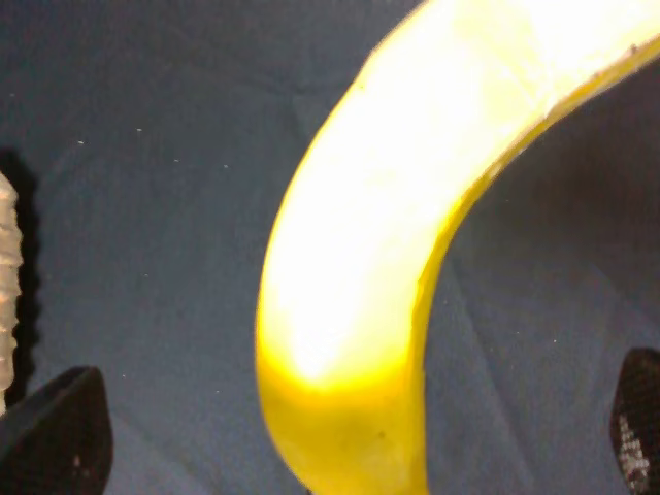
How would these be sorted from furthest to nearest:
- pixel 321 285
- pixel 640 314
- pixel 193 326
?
pixel 193 326, pixel 640 314, pixel 321 285

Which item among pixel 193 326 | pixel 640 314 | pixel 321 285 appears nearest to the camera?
pixel 321 285

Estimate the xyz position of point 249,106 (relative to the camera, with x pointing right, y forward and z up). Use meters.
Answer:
(-0.044, 0.346, 0.076)

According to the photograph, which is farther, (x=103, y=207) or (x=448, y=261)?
(x=103, y=207)

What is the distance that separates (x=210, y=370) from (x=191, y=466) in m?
0.050

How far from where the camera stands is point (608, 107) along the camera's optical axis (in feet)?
1.039

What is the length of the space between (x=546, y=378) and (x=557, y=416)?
0.059 feet

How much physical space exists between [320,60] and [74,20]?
14.8cm

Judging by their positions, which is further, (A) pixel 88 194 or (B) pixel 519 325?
(A) pixel 88 194

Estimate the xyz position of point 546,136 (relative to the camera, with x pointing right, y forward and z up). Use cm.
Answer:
(11.0, 32.0, 5.4)

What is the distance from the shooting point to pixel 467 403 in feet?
1.025

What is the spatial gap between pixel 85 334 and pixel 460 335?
0.664ft

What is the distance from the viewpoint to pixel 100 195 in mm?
354

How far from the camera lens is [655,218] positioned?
1.008ft

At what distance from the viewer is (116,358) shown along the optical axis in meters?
0.343

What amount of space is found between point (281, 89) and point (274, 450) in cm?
19.2

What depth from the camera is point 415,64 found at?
10.6 cm

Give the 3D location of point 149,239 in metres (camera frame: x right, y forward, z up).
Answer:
(-0.099, 0.347, 0.002)

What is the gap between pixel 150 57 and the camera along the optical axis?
358 mm

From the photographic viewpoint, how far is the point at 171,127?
352 mm

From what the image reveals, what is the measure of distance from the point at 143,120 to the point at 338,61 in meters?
0.114

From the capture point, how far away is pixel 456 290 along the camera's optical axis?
1.047ft
